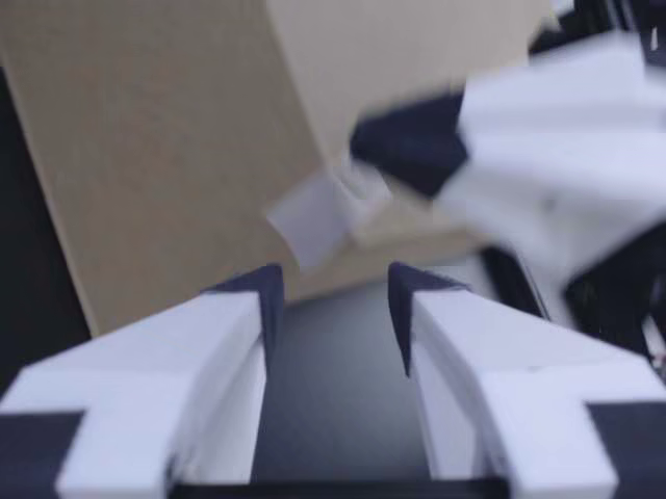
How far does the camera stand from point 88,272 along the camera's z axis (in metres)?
0.245

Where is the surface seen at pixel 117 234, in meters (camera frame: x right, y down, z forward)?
(-0.086, -0.004, 0.241)

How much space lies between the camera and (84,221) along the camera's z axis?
245 millimetres

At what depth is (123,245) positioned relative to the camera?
9.47 inches

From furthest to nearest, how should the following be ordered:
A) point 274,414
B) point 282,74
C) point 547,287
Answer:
1. point 547,287
2. point 274,414
3. point 282,74

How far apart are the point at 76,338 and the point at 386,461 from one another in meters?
0.181

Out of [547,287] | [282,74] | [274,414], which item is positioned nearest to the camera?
[282,74]

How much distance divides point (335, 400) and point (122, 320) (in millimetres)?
130

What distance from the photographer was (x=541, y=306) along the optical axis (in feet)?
1.822

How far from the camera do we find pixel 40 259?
0.768 feet

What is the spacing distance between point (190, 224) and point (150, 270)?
0.026 meters

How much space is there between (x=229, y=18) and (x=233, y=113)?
0.101ft

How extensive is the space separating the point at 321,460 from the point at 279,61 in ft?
0.626

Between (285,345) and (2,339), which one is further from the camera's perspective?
(285,345)

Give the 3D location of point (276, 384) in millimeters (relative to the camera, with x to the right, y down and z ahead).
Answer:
(-36, 64, 307)

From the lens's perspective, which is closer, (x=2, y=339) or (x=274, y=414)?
(x=2, y=339)

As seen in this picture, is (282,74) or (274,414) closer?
(282,74)

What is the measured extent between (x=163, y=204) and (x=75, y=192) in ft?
0.130

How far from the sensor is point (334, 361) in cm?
34.4

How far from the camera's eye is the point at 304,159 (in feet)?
0.668

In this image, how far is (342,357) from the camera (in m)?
0.351

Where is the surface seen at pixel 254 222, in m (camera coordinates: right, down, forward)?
(-0.032, -0.007, 0.215)

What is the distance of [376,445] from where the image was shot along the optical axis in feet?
1.137
